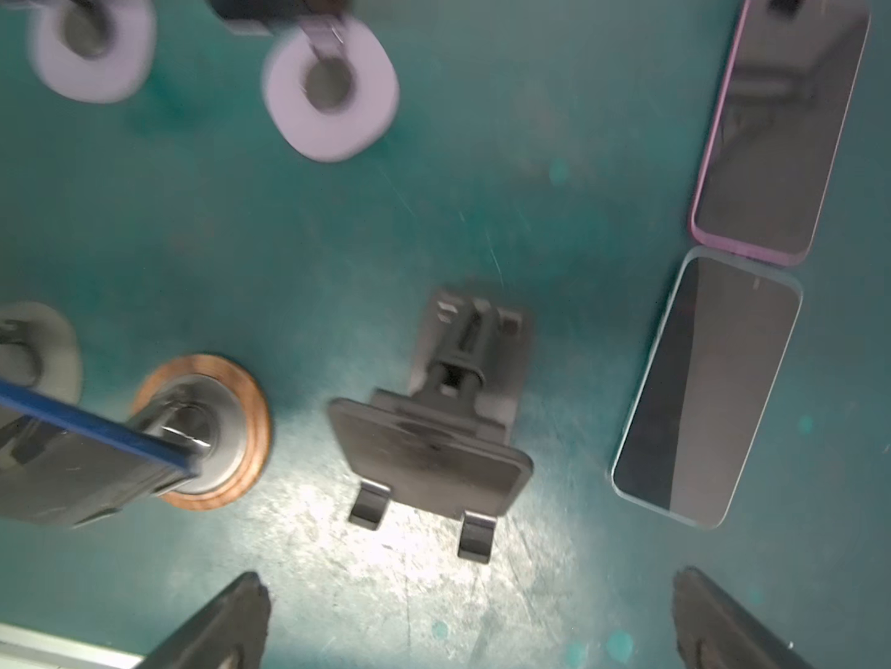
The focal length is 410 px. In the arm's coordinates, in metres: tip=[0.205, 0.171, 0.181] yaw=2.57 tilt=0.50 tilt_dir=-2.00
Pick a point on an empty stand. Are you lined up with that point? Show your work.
Empty stand: at (434, 442)
Spot straight below the gripper: (468, 506)
Offset right in the picture ≈ -0.010 m
Offset up in the picture ≈ 0.030 m
Picture right, in the arm's axes = (cos(yaw), sin(yaw)) = (cos(2.57), sin(2.57)) = (-0.841, 0.541)
Picture up, in the arm's axes = (-sin(yaw), cos(yaw)) = (-0.541, -0.841)
Move = offset right × picture right + offset up × picture up = -0.010 × (-0.841, 0.541) + 0.030 × (-0.541, -0.841) = (-0.008, -0.031) m
Target = tip + move = (0.205, 0.171) + (-0.008, -0.031) = (0.197, 0.140) m
Length of the move = √((-0.008)² + (-0.031)²) = 0.032 m
Lined up (within 0.02 m)? 0.032 ≥ 0.02, so no
